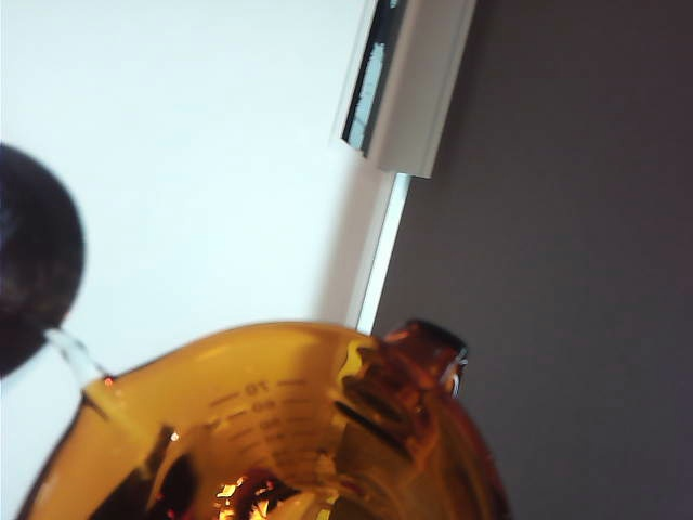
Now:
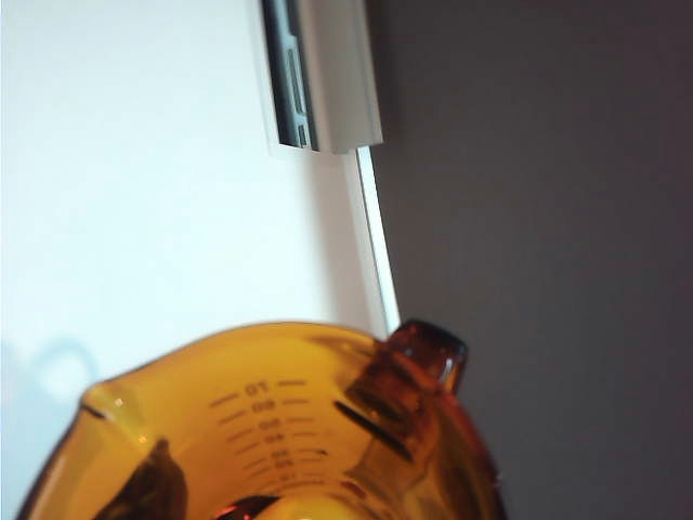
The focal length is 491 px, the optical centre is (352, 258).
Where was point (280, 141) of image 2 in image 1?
[342, 136]
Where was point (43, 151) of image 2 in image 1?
[145, 49]
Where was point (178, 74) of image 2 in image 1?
[287, 32]
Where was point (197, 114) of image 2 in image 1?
[286, 78]
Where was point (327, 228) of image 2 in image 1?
[345, 235]
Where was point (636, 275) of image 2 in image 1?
[611, 398]
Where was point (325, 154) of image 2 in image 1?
[371, 164]
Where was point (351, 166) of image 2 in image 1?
[385, 185]
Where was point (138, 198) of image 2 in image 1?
[205, 135]
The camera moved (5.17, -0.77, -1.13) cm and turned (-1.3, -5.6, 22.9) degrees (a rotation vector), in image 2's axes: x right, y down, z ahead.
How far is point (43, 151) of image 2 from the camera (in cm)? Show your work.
In image 1: (145, 49)
Lens distortion: small
With the camera's turn undone = (145, 49) rotated by (1.3, 5.6, -22.9) degrees = (133, 130)
Shift in x = 133 - 43 = 90 px
Pixels from centre = 133 - 352 = -219 px
Depth = (focal length · move right - pixels from centre · move ahead) / shift = (491 · 5.17 - (-219) · (-1.13)) / 90 = (2538.47 - 247.47) / 90 = 2291 / 90 = 25.5 cm
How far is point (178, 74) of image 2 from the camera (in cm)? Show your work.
In image 1: (287, 32)
Lens distortion: small
With the camera's turn undone = (287, 32) rotated by (1.3, 5.6, -22.9) degrees = (250, 56)
Shift in x = 250 - 178 = 72 px
Pixels from centre = 250 - 352 = -102 px
Depth = (focal length · move right - pixels from centre · move ahead) / shift = (491 · 5.17 - (-102) · (-1.13)) / 72 = (2538.47 - 115.26) / 72 = 2423.21 / 72 = 33.7 cm
